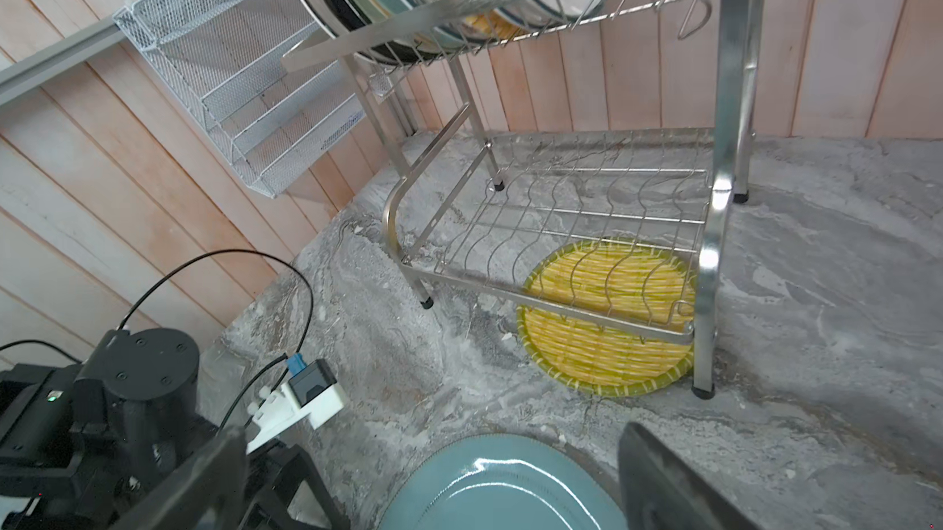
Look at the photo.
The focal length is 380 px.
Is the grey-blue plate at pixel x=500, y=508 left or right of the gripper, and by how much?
6.1 centimeters right.
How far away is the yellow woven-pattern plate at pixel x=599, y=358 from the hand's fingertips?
About 32.0 centimeters.
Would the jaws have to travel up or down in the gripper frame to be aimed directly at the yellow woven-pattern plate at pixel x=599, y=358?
Down.
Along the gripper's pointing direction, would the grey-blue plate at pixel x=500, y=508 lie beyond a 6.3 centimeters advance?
Yep.
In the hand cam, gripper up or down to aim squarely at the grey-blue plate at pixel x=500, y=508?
Down.
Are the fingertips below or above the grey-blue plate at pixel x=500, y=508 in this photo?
Above.
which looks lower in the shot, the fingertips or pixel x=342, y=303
The fingertips.
